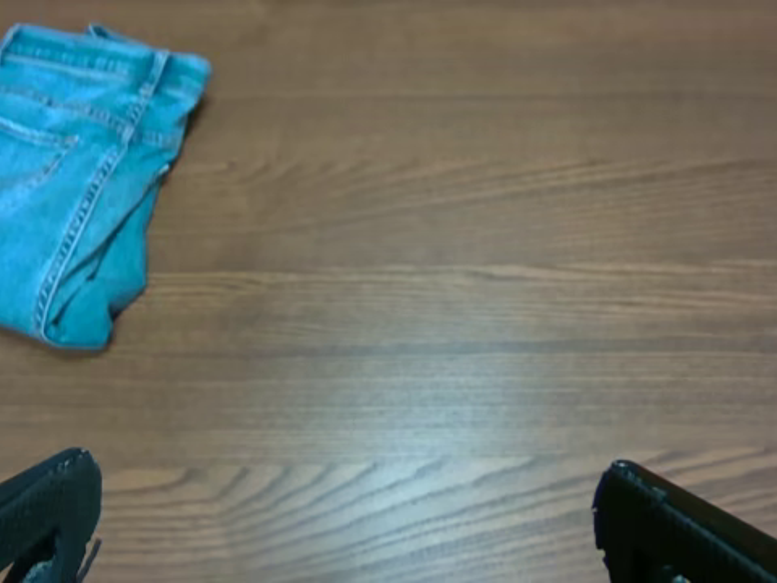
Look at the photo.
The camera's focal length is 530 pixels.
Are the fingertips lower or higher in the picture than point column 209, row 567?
Higher

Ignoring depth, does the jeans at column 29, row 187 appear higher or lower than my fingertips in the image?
Higher

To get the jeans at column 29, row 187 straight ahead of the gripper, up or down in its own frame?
down

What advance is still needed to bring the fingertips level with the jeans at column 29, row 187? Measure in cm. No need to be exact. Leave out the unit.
35

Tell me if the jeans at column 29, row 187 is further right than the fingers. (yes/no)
No

